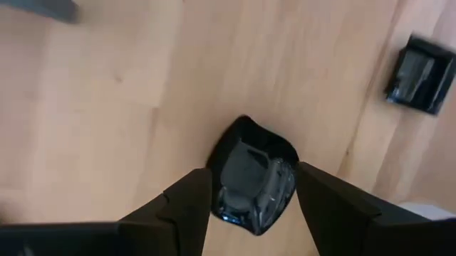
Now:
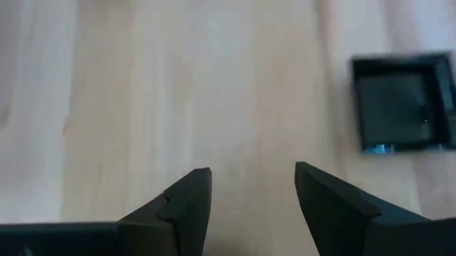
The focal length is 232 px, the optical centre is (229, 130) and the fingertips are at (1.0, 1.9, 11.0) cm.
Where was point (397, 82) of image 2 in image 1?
[423, 61]
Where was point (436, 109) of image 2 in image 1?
[432, 87]
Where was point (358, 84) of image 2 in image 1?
[404, 53]
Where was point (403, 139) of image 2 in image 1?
[404, 98]
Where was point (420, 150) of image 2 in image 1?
[409, 107]
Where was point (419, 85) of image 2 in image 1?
[431, 67]
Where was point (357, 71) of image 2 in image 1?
[408, 44]
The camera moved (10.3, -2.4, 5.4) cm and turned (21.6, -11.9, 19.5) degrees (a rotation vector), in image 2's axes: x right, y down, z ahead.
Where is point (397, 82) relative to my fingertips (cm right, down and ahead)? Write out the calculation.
In image 1: (423, 61)
Lens distortion: small
With the camera's turn undone = (423, 61) rotated by (-21.6, 11.9, -19.5) degrees = (469, 69)
Disparity in x = 469 - 397 = 72 px
Pixels from centre = 469 - 229 = 240 px
Depth = (focal length · move right - pixels from centre · move ahead) / disparity = (232 · 10.3 - 240 · 5.4) / 72 = (2389.6 - 1296) / 72 = 1093.6 / 72 = 15.2 cm
Right of the camera ≈ 11.2 cm
Down from the camera ≈ -3.2 cm
From the fingertips = (right, down, depth) - fingertips = (11.2, -3.2, 15.2) - (1.0, 1.9, 11.0) = (10.2, -5.1, 4.2) cm
Between the fingers? no
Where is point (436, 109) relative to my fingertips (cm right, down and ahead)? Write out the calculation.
In image 1: (432, 87)
Lens distortion: small
With the camera's turn undone = (432, 87) rotated by (-21.6, 11.9, -19.5) degrees = (501, 89)
Disparity in x = 501 - 436 = 65 px
Pixels from centre = 501 - 229 = 272 px
Depth = (focal length · move right - pixels from centre · move ahead) / disparity = (232 · 10.3 - 272 · 5.4) / 65 = (2389.6 - 1468.8) / 65 = 920.8 / 65 = 14.2 cm
Right of the camera ≈ 12.9 cm
Down from the camera ≈ -1.3 cm
From the fingertips = (right, down, depth) - fingertips = (12.9, -1.3, 14.2) - (1.0, 1.9, 11.0) = (11.9, -3.2, 3.2) cm
Between the fingers? no
